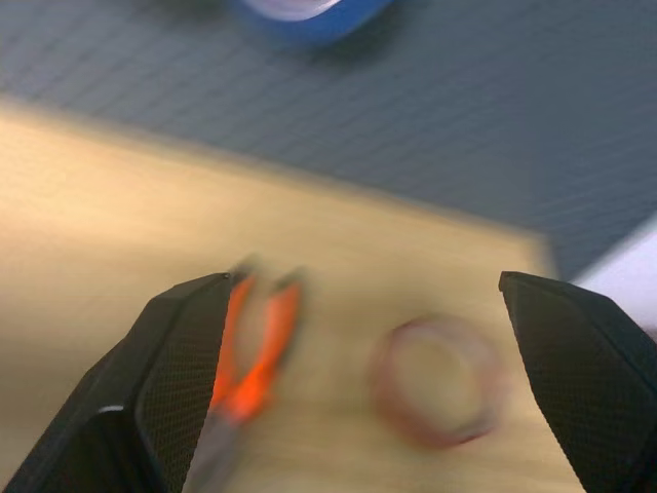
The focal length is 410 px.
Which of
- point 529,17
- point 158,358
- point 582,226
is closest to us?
point 158,358

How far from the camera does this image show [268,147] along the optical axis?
0.346 meters

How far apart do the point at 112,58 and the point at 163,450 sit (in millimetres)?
311

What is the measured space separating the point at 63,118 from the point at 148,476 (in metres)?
0.345

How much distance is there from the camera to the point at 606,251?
16.89 inches

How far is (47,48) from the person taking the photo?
28.9 cm

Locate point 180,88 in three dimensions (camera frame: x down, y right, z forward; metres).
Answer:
(-0.120, -0.110, 0.308)

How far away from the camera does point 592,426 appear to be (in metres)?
0.069

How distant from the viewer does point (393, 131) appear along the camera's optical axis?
12.77 inches

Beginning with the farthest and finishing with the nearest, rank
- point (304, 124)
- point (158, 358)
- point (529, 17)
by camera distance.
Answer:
point (304, 124), point (529, 17), point (158, 358)

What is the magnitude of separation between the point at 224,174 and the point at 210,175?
0.035 ft

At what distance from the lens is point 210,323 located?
0.290 ft

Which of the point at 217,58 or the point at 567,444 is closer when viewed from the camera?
the point at 567,444

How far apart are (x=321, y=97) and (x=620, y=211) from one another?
300mm

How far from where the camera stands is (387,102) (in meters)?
0.303

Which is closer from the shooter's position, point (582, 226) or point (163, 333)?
point (163, 333)

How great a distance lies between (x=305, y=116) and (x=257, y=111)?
38mm

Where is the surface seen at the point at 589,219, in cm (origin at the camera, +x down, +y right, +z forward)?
(-2.6, 25.7, 38.8)

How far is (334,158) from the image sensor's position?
0.351 metres

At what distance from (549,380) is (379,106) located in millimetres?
261

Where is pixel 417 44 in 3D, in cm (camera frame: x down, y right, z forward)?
(-13.2, 6.1, 26.4)

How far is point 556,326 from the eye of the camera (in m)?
0.079

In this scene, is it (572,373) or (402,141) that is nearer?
(572,373)
